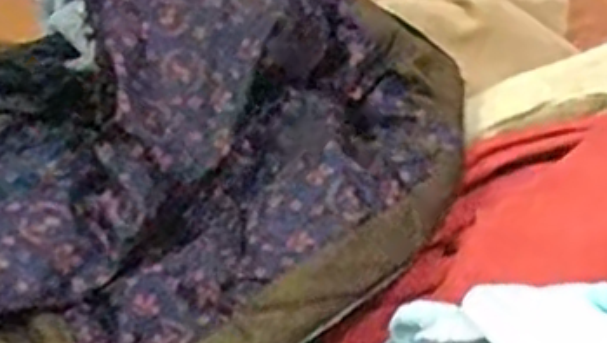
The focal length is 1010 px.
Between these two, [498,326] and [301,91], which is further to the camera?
[301,91]

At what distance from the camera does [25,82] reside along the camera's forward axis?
104.4 centimetres

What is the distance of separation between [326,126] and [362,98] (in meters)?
0.062

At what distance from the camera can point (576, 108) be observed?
105.1 cm

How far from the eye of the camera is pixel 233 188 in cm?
96.2

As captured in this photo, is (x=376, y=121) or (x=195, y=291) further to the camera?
(x=376, y=121)

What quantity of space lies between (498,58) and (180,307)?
49.3 cm

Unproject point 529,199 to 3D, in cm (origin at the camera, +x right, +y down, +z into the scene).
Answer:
(20.5, 2.6, 90.2)

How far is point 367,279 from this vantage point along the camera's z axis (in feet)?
2.749

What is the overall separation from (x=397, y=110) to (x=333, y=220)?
0.181 m

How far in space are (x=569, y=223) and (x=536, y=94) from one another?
253 mm

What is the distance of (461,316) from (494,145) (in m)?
0.256

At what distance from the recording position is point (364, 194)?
34.03 inches

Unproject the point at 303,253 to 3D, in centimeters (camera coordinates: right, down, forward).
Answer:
(0.1, 6.7, 84.1)

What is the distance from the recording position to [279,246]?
85.1 cm

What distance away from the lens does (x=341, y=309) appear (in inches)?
32.52

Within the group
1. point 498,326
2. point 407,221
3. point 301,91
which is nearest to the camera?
point 498,326

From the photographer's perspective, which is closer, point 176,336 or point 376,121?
point 176,336

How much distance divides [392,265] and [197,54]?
263mm

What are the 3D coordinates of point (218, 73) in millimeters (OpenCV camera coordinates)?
(-77, -89, 924)

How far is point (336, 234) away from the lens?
2.759 feet

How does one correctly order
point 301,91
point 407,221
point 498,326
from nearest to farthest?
point 498,326 < point 407,221 < point 301,91

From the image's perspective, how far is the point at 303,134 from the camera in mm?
974
